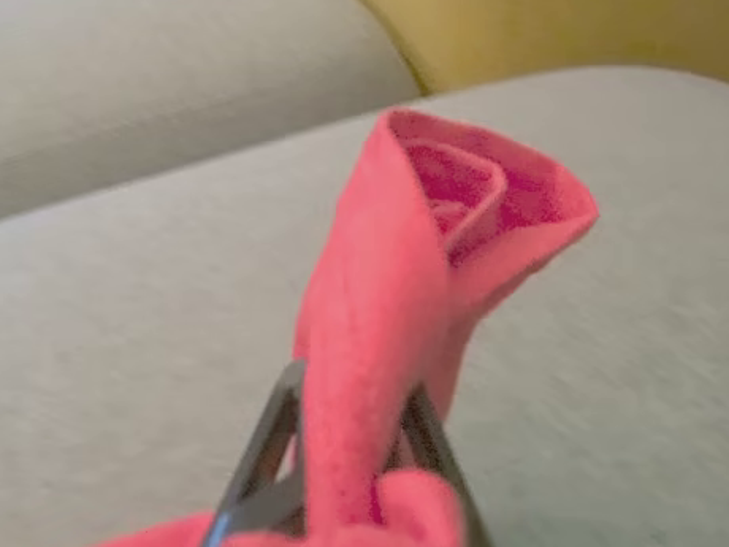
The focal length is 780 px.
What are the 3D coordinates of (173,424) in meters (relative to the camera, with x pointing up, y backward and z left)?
(-0.043, -0.217, 0.054)

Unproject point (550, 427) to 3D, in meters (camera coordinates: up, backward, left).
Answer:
(-0.041, -0.207, -0.049)

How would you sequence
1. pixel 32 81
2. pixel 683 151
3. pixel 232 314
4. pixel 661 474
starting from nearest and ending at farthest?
pixel 661 474 < pixel 232 314 < pixel 683 151 < pixel 32 81

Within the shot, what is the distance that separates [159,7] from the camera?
535mm

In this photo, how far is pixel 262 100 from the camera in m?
0.485

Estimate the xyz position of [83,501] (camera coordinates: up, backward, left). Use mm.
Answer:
(-60, -199, 74)

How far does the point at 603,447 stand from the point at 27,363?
176 mm

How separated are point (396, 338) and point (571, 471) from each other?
0.404ft

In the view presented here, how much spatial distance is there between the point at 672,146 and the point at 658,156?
1.2 cm

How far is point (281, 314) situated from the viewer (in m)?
0.251

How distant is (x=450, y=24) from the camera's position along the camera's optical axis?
0.512 m

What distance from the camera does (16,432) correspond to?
22.1 cm

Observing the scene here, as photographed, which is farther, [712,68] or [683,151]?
[712,68]

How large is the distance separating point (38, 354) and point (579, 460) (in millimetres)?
169

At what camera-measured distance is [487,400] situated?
0.217 metres

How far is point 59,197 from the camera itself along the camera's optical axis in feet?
1.494

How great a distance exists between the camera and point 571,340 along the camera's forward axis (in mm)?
233

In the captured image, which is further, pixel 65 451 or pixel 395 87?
pixel 395 87

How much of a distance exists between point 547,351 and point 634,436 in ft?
0.120

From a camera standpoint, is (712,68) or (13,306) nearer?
(13,306)

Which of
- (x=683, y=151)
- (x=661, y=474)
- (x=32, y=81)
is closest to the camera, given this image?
(x=661, y=474)

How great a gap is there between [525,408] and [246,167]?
0.612 ft

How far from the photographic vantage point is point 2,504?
20.0 cm
